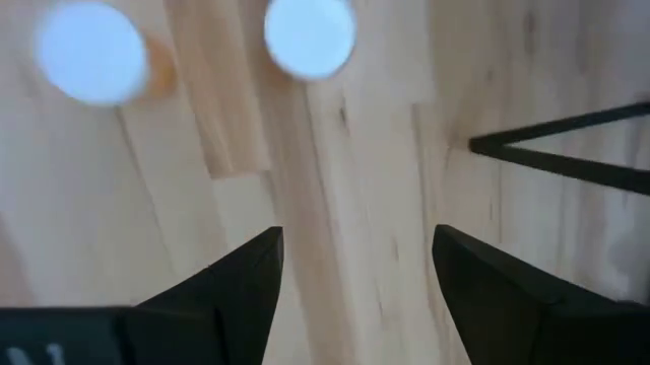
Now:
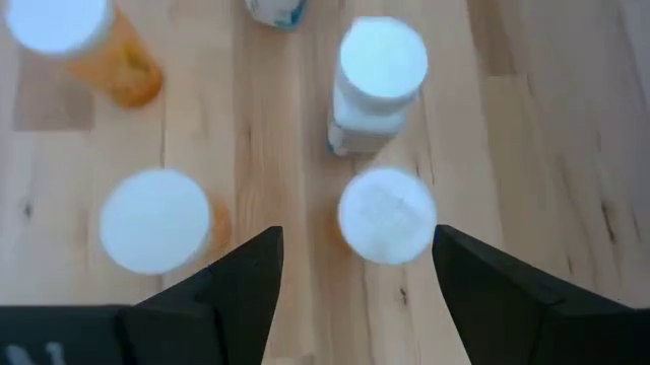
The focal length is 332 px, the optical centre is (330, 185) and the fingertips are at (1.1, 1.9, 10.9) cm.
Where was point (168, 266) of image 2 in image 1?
[115, 94]
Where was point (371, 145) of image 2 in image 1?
out of view
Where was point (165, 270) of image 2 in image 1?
[115, 98]
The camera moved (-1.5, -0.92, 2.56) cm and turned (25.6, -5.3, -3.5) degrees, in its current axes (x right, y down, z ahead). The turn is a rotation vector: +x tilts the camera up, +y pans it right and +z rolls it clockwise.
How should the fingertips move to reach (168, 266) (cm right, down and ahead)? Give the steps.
In image 1: (115, 94)
Lens distortion: small
Corrected for the turn = (115, 94) rotated by (-25.6, 5.3, 3.5) degrees = (162, 235)
Shift in y = 235 - 266 = -31 px
Pixels from centre = 235 - 185 = 50 px
Depth = (focal length · move down - pixels from centre · move ahead) / shift = (332 · (-0.92) - 50 · 2.56) / (-31) = (-305.44 - 128) / (-31) = -433.44 / (-31) = 14.0 cm
Right of the camera = (x - centre x) · depth / focal length = (168 - 330) · 14.0 / 332 = -6.8 cm
Down from the camera = (y - centre y) · depth / focal length = (266 - 185) · 14.0 / 332 = 3.4 cm
Offset = (right, down, depth) - fingertips = (-6.8, 3.4, 14.0) - (1.1, 1.9, 10.9) = (-7.9, 1.5, 3.1) cm
Is that point where the fingertips would close? no
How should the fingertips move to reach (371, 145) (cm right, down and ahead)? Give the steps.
In image 1: out of view, so can't triangulate
Estimated depth ≈ 18.9 cm
Right of the camera = (x - centre x) · depth / focal length = (371 - 330) · 18.9 / 332 = 2.3 cm
Down from the camera = (y - centre y) · depth / focal length = (145 - 185) · 18.9 / 332 = -2.3 cm
Offset = (right, down, depth) - fingertips = (2.3, -2.3, 18.9) - (1.1, 1.9, 10.9) = (1.2, -4.2, 8.0) cm
Is that point where the fingertips would close? no
